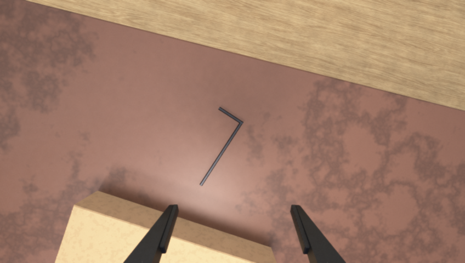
How far sideways must you move the gripper to be aligned with the surface at (451,197)? A rough figure will do. -> 25 cm right
The surface at (458,118): lateral and vertical shift needed to align the TCP? A rough figure will do. -> 25 cm right and 0 cm up
Tell me whether the hex key or the surface at (5,29) is closer to the end effector's fingertips. -> the hex key
From the tips of the fingers, how far forward along the approach axis is the surface at (458,118)? A rough figure will do. -> 12 cm
how far do the fingers have to go forward to get to the surface at (451,197)
A rough figure will do. -> 9 cm
